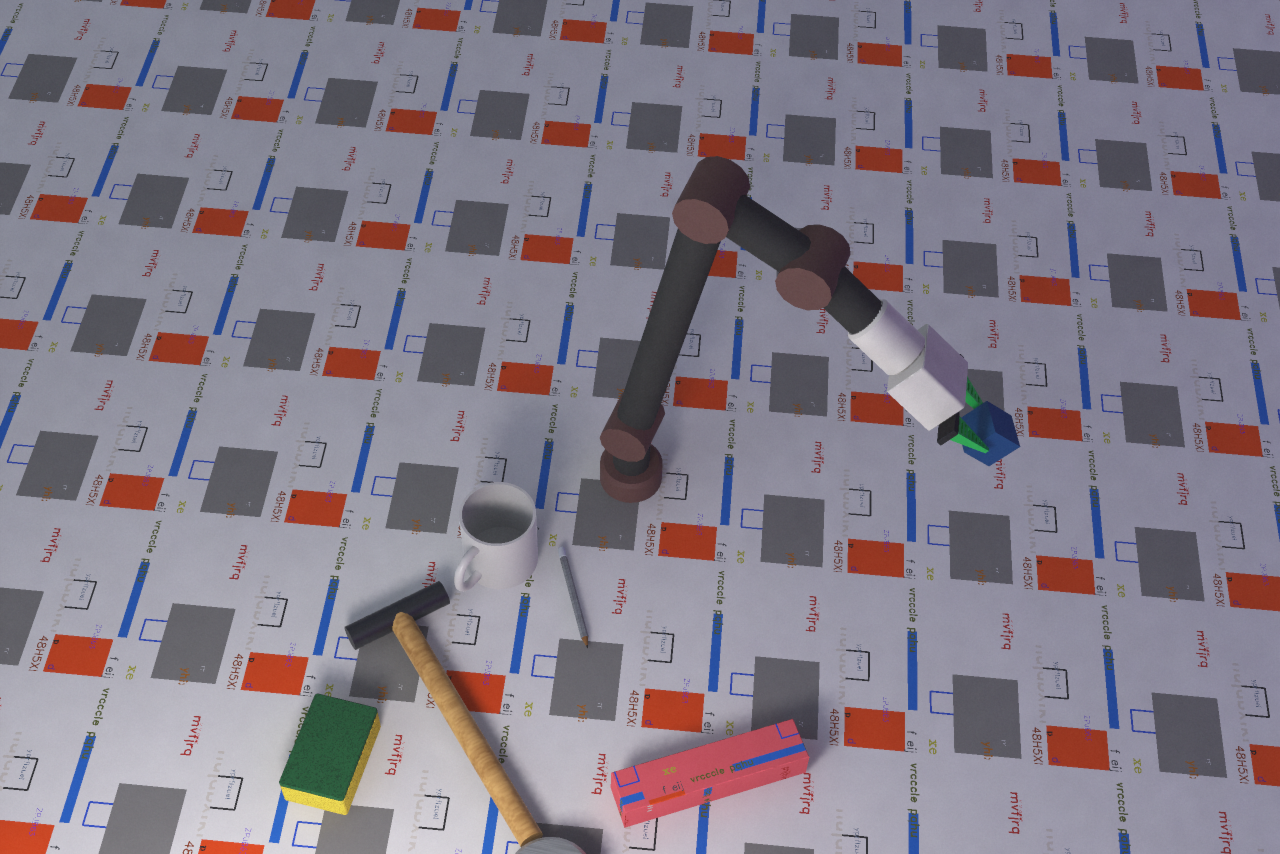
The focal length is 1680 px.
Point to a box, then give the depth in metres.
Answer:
(708, 772), 1.646 metres

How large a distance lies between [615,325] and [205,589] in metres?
0.576

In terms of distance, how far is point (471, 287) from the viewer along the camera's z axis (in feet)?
6.765

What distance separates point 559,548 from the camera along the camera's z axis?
1.831 m

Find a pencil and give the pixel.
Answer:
(573,595)

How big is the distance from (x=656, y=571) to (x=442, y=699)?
27.7cm

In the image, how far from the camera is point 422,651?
5.681ft

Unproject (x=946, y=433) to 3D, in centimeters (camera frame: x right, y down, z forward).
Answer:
(28.1, 0.6, 153.8)

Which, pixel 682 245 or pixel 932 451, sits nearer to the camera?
pixel 682 245

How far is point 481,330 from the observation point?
2.022 metres

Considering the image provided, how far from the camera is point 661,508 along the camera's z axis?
73.80 inches

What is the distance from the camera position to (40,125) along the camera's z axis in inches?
87.10

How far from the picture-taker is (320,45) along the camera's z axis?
2.318m

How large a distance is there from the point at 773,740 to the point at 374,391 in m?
0.638

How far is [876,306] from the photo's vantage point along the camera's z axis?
1534 millimetres

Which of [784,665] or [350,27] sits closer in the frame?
[784,665]

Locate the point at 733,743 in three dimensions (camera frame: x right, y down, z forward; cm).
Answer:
(9.3, 31.4, 166.5)

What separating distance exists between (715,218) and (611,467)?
460 millimetres

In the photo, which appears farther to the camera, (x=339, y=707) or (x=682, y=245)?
(x=339, y=707)
